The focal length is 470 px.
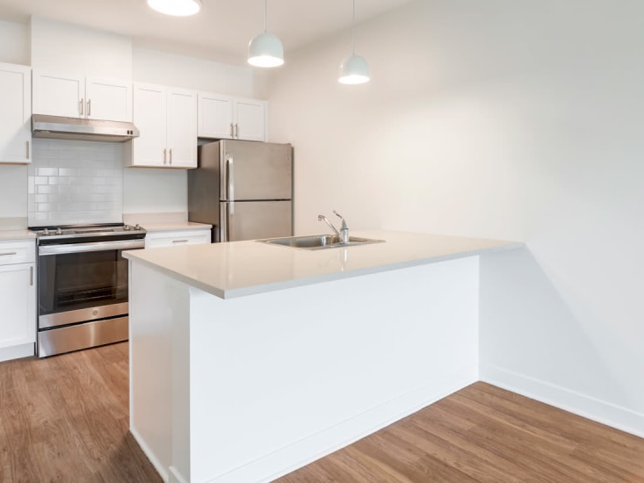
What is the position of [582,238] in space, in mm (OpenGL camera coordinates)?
(1434, 17, -2631)

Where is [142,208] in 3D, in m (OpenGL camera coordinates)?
(-1.73, 0.32, -4.44)

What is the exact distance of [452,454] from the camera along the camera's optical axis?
2.24m

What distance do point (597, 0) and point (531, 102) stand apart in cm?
57

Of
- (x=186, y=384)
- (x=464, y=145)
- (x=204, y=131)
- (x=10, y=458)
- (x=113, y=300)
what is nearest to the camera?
(x=186, y=384)

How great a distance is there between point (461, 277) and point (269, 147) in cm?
224

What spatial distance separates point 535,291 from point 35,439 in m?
2.85

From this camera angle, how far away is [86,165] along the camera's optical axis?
160 inches

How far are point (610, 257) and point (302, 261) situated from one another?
1671 millimetres

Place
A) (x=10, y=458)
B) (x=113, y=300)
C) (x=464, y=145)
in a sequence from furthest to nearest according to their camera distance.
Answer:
(x=113, y=300) → (x=464, y=145) → (x=10, y=458)

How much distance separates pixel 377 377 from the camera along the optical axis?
2474 mm

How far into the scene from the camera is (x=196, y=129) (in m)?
4.36

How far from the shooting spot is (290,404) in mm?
2086

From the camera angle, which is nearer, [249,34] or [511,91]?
[511,91]

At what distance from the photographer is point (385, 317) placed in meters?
2.50

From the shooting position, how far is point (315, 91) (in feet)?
14.1

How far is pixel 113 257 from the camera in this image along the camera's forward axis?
368 cm

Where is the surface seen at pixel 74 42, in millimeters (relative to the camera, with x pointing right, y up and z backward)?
(-2042, 1640, -3770)

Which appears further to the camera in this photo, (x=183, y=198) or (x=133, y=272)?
(x=183, y=198)

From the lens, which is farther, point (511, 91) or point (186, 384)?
point (511, 91)

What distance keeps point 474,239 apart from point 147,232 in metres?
2.58

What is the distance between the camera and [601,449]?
2.32m

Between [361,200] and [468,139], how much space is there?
41.7 inches
